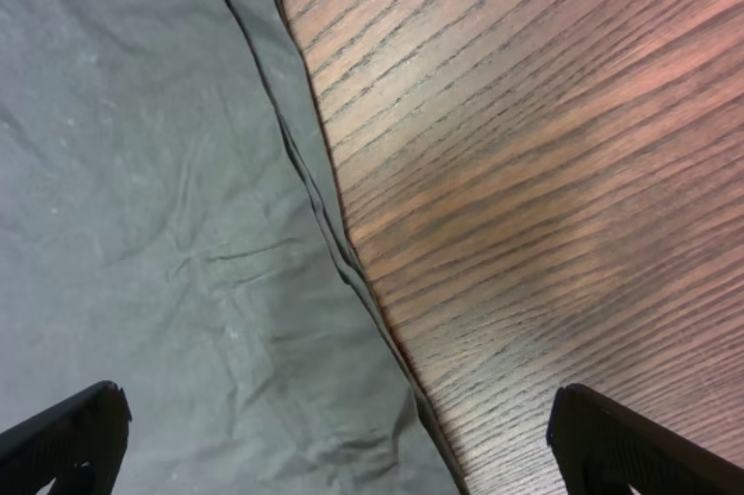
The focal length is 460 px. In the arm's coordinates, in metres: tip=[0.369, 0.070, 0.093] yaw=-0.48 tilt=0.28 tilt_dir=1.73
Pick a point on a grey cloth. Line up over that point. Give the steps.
Grey cloth: pixel (123, 250)
Going straight down, the gripper lands at: (381, 276)
Offset right in the image ≈ -0.121 m
Offset up in the image ≈ 0.006 m
Image right, in the arm's axes = (cos(yaw), sin(yaw)) = (cos(-0.48), sin(-0.48)) = (0.887, -0.462)
Image up, in the arm's axes = (-sin(yaw), cos(yaw)) = (0.462, 0.887)
Move = offset right × image right + offset up × image up = -0.121 × (0.887, -0.462) + 0.006 × (0.462, 0.887) = (-0.105, 0.061) m
New position = tip + move = (0.369, 0.070) + (-0.105, 0.061) = (0.264, 0.131) m
Length of the move = √((-0.105)² + 0.061²) = 0.121 m
Lined up to begin with (within 0.02 m)? 0.121 ≥ 0.02, so no
